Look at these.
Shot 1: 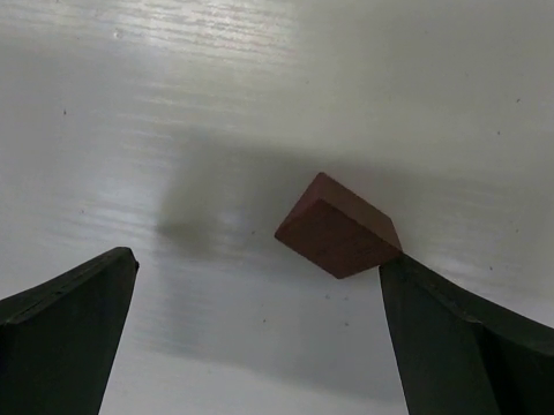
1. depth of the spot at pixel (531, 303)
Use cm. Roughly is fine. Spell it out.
Sixteen centimetres
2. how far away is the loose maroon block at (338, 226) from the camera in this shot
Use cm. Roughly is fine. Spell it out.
Fourteen centimetres
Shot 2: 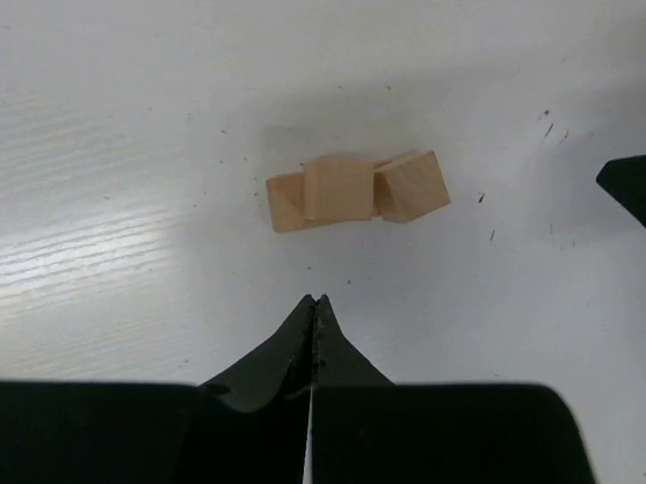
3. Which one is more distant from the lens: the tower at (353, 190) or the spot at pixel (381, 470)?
The tower at (353, 190)
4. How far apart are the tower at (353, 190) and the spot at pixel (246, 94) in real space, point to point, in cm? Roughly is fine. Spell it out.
Eight centimetres
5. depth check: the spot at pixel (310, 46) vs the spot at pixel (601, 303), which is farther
The spot at pixel (601, 303)
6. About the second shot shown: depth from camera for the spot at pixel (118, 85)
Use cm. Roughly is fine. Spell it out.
Twenty-three centimetres
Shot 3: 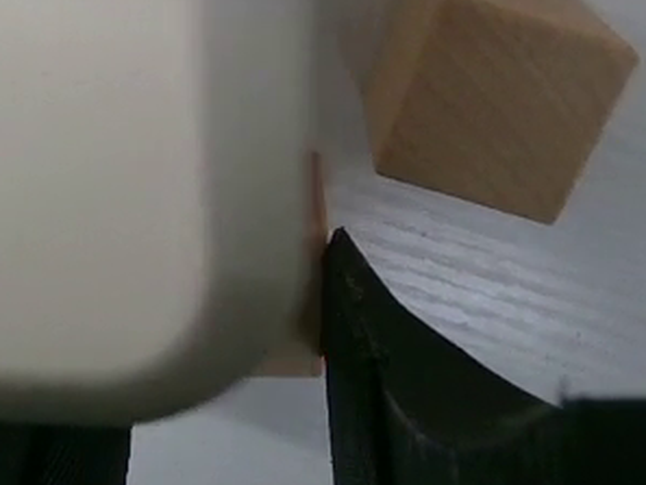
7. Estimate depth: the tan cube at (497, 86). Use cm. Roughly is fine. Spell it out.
Twelve centimetres
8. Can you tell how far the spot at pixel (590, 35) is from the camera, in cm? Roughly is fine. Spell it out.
Twelve centimetres
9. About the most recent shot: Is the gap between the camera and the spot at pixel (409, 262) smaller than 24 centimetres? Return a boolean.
True
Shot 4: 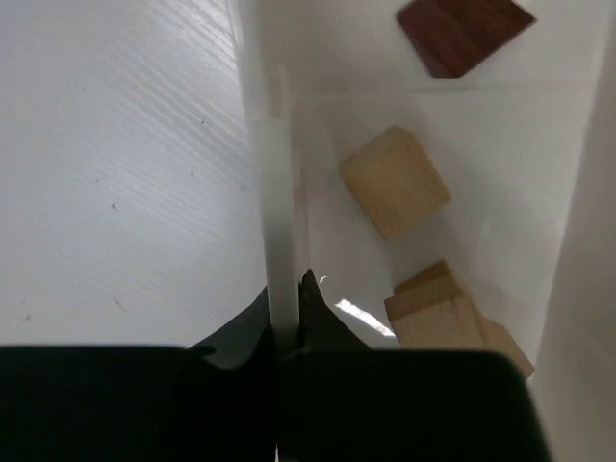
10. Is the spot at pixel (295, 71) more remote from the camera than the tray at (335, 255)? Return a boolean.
False
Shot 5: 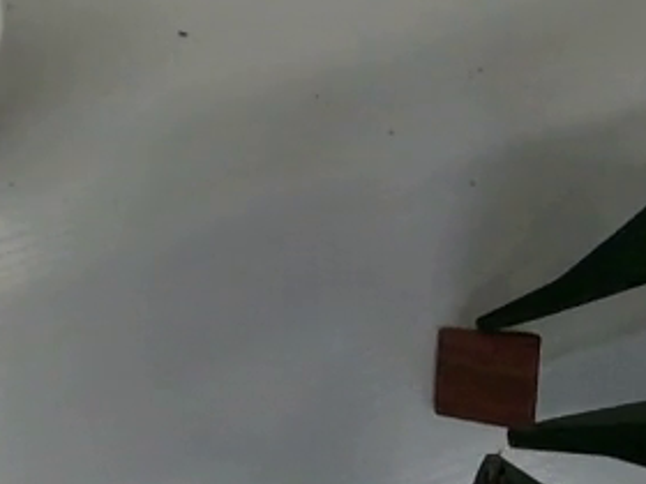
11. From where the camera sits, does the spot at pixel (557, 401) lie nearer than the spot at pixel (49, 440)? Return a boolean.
False
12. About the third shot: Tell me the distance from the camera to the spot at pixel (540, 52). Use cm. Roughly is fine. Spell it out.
Twelve centimetres
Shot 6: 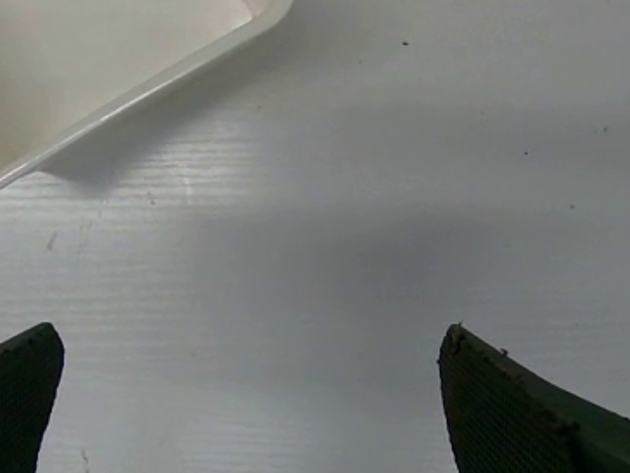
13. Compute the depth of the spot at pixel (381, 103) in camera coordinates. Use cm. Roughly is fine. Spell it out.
Thirty-one centimetres
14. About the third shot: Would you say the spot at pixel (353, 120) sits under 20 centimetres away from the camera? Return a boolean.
True
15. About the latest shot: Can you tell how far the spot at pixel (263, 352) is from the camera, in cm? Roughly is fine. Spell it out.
Thirty-one centimetres
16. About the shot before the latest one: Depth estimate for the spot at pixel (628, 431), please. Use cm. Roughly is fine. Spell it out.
Twenty-five centimetres
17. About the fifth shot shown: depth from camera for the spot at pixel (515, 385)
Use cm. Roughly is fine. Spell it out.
Twenty-nine centimetres
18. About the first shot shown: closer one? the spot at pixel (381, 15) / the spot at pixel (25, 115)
The spot at pixel (381, 15)
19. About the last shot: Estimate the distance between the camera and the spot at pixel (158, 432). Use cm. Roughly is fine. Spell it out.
Thirty-one centimetres
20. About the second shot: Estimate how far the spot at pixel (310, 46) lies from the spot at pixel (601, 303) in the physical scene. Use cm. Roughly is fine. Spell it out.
Twenty-seven centimetres
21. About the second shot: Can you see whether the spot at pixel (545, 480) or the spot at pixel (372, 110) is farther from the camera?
The spot at pixel (372, 110)
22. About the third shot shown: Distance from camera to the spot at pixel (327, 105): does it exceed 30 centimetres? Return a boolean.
False
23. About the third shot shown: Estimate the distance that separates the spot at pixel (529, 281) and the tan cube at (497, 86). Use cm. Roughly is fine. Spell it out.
Six centimetres
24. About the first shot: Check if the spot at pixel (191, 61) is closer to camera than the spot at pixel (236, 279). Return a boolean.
True
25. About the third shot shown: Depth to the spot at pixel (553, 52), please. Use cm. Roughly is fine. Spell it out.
Twelve centimetres
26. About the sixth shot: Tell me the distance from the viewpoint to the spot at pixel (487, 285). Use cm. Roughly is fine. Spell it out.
Thirty-two centimetres
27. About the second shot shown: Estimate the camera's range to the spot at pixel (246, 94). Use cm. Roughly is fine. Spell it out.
Twenty-five centimetres
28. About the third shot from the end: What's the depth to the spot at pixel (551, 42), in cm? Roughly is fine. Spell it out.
Fifteen centimetres
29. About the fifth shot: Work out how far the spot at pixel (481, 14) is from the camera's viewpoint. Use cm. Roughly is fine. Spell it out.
Thirty-one centimetres
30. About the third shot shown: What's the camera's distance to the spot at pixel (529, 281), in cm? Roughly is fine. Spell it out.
Seventeen centimetres
